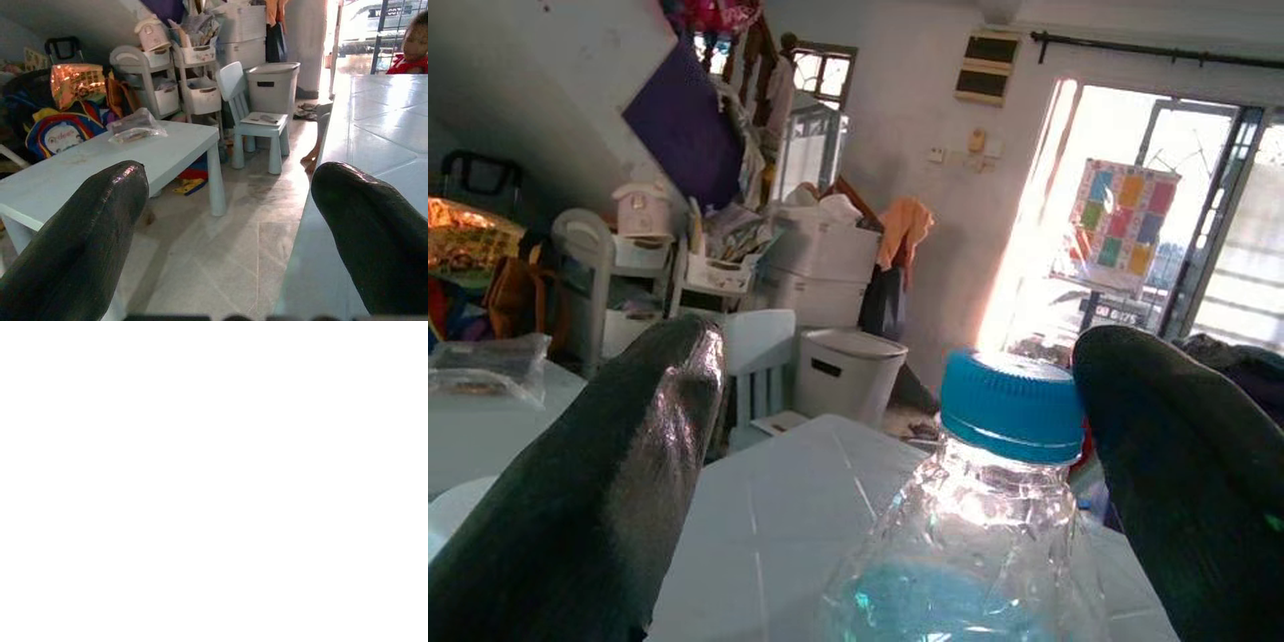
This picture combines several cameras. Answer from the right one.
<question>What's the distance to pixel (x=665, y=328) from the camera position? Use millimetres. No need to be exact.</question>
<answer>84 millimetres</answer>
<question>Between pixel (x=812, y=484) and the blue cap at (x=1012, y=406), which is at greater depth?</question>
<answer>pixel (x=812, y=484)</answer>
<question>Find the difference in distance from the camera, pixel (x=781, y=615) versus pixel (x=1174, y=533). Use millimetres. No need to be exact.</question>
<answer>251 millimetres</answer>
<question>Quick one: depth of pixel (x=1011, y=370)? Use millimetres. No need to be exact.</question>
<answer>92 millimetres</answer>
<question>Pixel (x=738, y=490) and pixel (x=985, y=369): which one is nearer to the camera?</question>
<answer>pixel (x=985, y=369)</answer>
